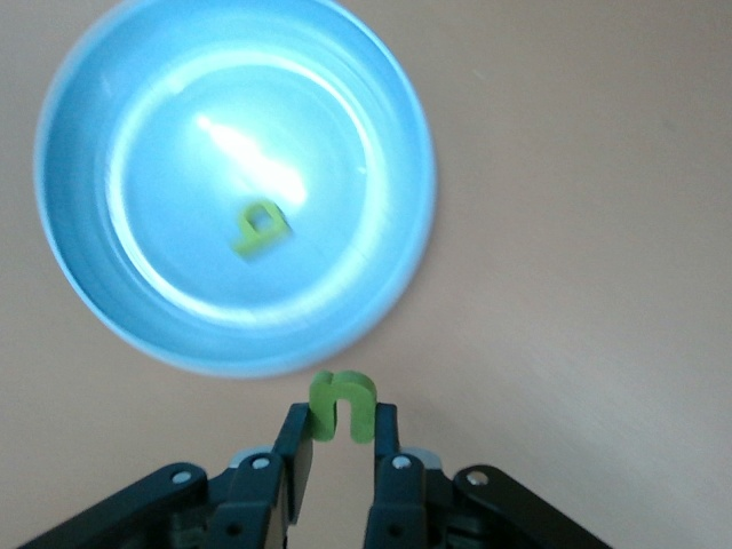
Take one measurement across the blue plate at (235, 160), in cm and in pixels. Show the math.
True size ≈ 19.7 cm
Edge pixels: (37, 188), (434, 188)
Size in pixels = 434 - 37 = 397 px
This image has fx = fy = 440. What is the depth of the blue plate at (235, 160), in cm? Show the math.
Depth = focal length * true size / size in pixels = 440 * 19.7 / 397 = 21.8 cm
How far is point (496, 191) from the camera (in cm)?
24.6
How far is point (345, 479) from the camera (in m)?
0.25
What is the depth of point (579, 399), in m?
0.25
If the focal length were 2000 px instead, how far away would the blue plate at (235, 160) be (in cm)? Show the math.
Depth = focal length * true size / size in pixels = 2000 * 19.7 / 397 = 99.2 cm
